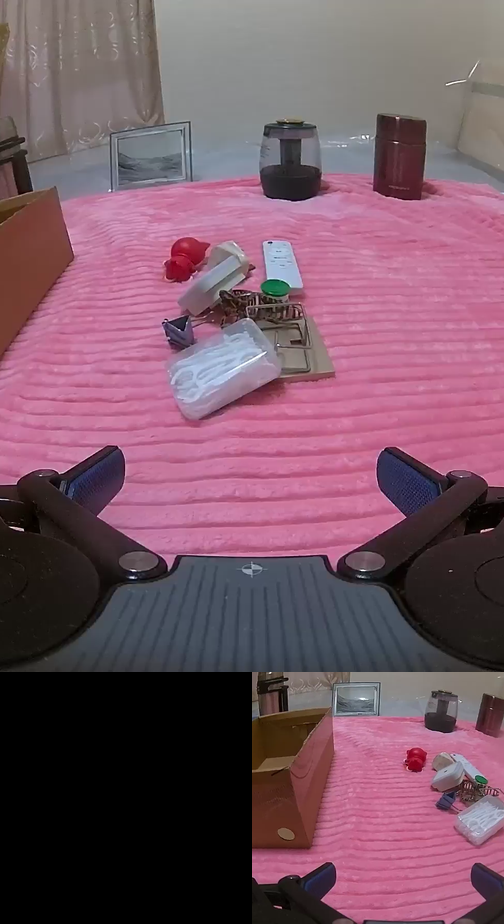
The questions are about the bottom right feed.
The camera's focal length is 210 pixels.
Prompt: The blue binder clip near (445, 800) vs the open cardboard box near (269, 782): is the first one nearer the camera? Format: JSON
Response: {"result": false}

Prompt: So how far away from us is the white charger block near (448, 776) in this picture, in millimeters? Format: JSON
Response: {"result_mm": 371}

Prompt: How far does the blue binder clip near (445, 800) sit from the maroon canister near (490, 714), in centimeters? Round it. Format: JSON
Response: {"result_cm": 62}

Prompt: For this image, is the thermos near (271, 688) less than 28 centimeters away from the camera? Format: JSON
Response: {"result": false}

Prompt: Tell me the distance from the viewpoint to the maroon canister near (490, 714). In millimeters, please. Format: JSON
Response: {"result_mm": 721}

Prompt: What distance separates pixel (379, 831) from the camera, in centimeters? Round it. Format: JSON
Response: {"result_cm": 31}

